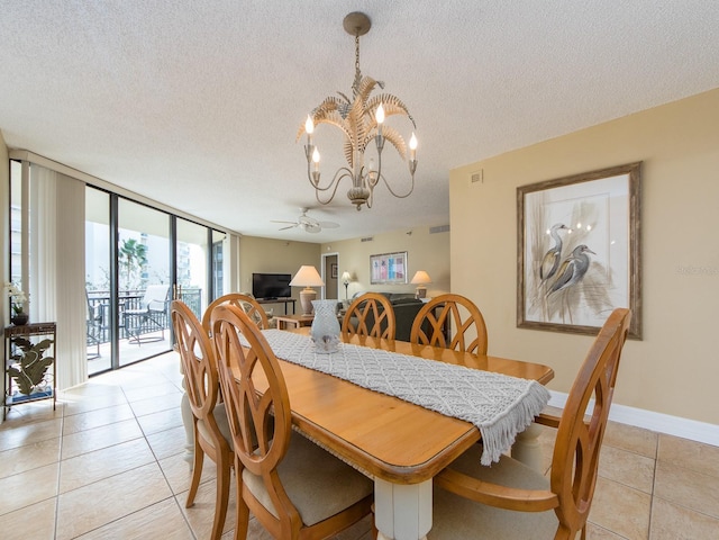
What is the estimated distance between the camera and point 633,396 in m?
2.30

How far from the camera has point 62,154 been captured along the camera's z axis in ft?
9.38

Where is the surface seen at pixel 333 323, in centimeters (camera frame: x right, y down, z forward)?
(-13, 27, 155)

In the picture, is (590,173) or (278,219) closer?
(590,173)

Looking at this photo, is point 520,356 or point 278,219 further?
point 278,219

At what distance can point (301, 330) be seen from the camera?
2.43 meters

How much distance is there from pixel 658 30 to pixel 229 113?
247 centimetres

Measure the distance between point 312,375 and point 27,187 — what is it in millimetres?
3470

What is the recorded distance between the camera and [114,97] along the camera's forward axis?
198cm

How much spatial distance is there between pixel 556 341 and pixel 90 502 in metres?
3.23

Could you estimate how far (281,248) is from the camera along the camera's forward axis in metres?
8.46

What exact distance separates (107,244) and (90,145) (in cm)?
151

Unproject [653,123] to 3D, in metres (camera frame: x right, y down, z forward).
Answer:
(2.08, -1.04, 2.20)

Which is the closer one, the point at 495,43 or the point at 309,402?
the point at 309,402

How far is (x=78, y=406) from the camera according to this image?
106 inches

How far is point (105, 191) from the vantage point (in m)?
3.75

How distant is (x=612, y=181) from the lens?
2352 millimetres

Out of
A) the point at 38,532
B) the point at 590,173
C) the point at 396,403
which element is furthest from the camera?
the point at 590,173

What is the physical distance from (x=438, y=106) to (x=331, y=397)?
2.00m

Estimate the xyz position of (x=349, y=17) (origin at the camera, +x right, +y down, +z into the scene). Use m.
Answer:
(-0.04, -1.12, 1.38)

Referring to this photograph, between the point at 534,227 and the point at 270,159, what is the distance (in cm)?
253

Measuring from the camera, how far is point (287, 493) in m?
0.93

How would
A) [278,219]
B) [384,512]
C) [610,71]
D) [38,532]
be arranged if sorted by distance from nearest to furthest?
[384,512]
[38,532]
[610,71]
[278,219]
